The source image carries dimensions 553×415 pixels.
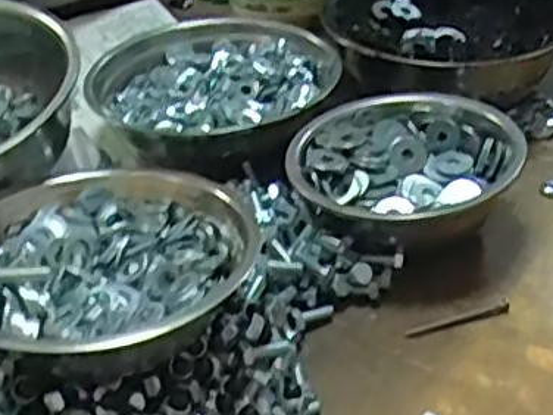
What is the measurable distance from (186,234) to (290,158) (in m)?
0.145

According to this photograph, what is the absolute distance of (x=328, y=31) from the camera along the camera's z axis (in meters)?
0.793

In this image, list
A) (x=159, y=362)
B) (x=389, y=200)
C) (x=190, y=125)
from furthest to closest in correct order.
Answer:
(x=190, y=125) > (x=389, y=200) > (x=159, y=362)

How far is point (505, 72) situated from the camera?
749 millimetres

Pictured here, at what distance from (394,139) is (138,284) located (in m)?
0.263

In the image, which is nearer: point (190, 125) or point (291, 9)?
point (190, 125)

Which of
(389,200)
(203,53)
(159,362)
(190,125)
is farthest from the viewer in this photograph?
(203,53)

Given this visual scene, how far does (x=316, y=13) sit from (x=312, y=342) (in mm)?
421

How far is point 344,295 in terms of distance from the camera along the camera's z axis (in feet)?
1.932

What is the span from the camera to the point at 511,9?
0.883 meters

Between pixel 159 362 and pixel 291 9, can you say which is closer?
pixel 159 362

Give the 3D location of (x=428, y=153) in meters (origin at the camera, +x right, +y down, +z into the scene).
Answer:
(0.121, -0.042, 0.665)

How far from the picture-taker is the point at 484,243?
660mm

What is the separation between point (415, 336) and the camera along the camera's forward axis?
1.845 feet

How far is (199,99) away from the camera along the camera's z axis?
0.799 m

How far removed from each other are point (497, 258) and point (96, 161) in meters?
0.343

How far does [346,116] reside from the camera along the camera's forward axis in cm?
71.0

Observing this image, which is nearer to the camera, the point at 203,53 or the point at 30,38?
the point at 30,38

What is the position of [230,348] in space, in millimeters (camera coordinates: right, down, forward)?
(-28, 85, 508)

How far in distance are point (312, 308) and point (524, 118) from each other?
32.6 centimetres

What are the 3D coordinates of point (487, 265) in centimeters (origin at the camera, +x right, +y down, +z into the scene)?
(15.7, 4.3, 61.7)

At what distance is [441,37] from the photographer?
2.608 feet

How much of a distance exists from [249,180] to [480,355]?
23.8 centimetres
